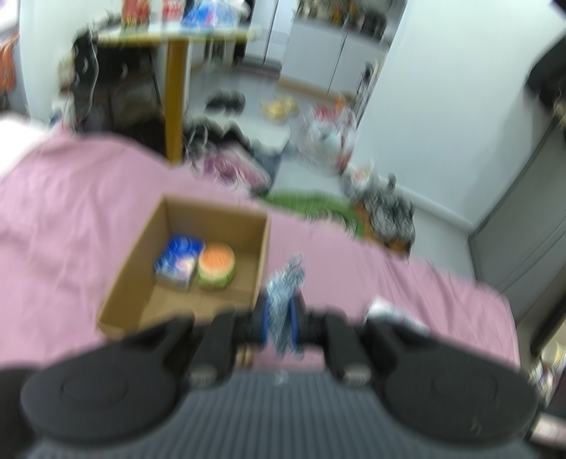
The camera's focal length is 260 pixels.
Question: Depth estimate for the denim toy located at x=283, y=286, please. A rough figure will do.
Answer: 141 millimeters

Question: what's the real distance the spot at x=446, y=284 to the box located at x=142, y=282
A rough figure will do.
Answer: 488 millimeters

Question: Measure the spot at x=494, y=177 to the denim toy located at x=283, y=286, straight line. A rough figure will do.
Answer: 1444 millimeters

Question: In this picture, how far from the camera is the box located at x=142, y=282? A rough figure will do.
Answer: 281 millimeters

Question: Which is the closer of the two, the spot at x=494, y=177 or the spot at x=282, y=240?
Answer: the spot at x=282, y=240

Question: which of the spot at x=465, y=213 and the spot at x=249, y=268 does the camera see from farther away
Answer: the spot at x=465, y=213

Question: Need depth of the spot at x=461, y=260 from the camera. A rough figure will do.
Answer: 1155 millimeters

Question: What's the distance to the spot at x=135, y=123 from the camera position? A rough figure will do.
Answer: 1067 millimeters

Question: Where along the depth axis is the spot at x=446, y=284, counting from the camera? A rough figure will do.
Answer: 407 millimeters

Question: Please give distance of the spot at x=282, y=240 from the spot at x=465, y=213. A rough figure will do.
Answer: 1320 millimeters

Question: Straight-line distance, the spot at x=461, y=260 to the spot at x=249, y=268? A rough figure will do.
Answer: 1287 millimeters

